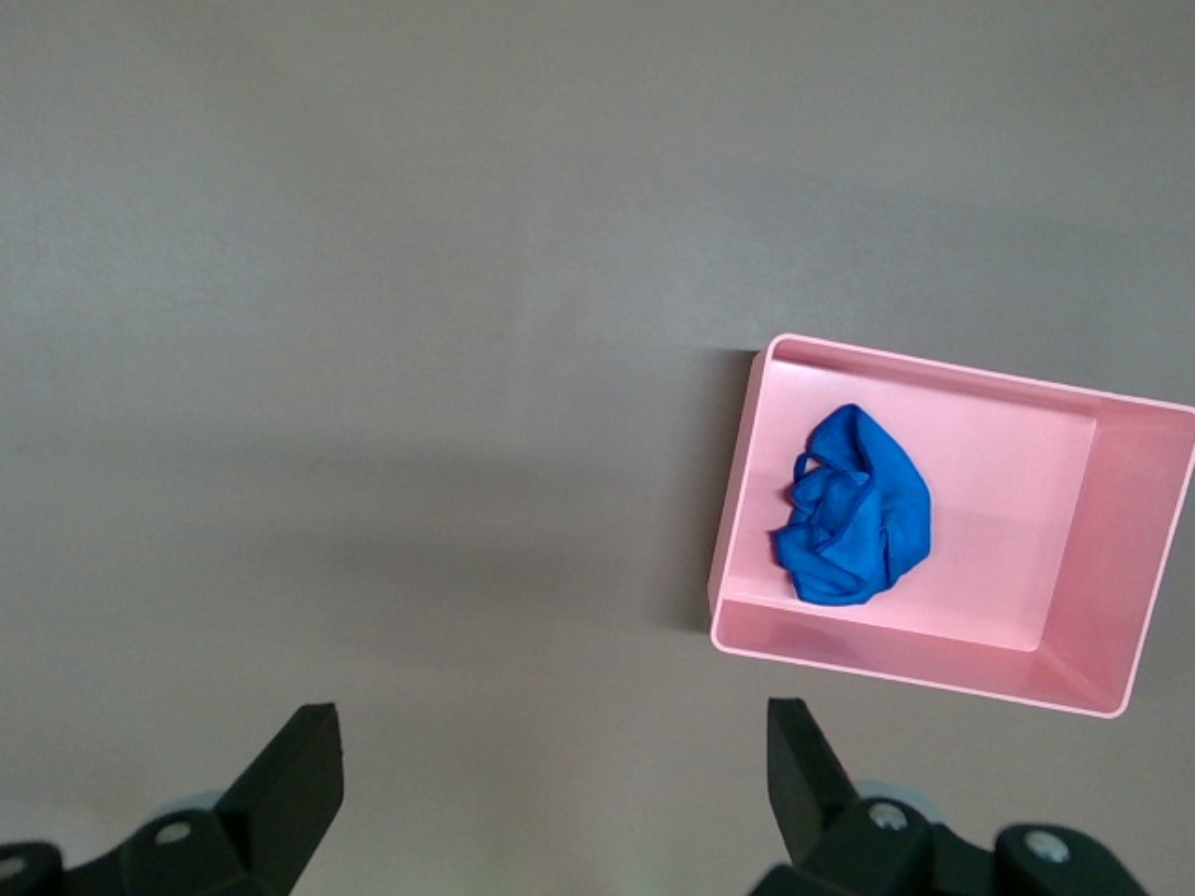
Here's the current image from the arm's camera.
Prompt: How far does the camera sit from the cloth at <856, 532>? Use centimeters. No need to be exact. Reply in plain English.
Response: The cloth at <856, 532> lies at roughly 59 cm from the camera.

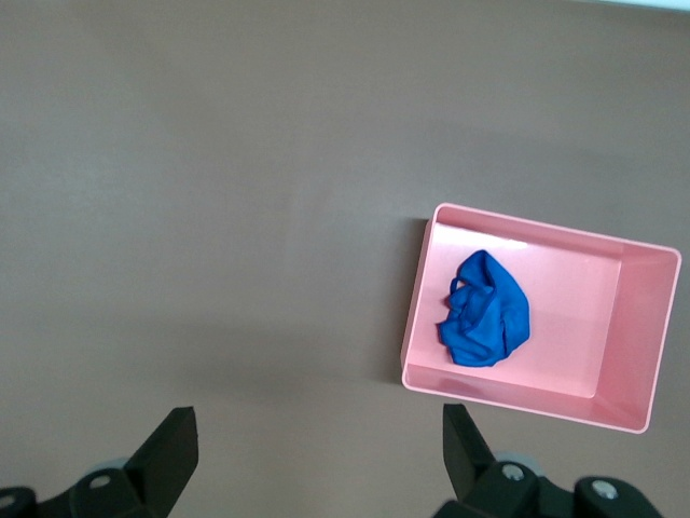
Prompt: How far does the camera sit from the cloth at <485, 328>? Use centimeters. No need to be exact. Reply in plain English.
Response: The cloth at <485, 328> lies at roughly 58 cm from the camera.

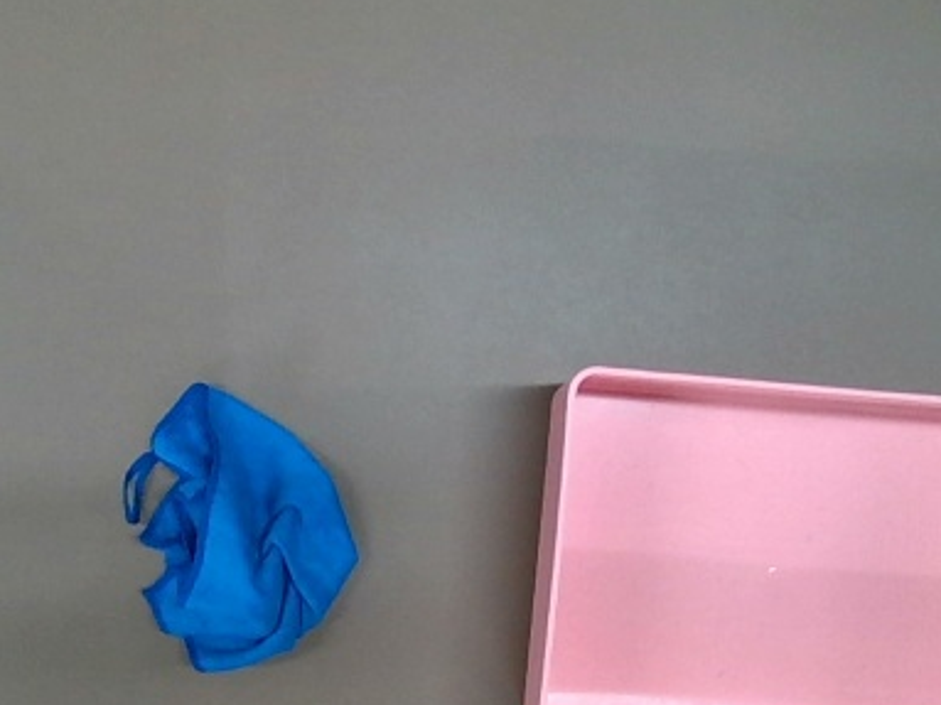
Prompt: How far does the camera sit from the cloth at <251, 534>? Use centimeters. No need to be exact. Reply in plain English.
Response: The cloth at <251, 534> lies at roughly 58 cm from the camera.

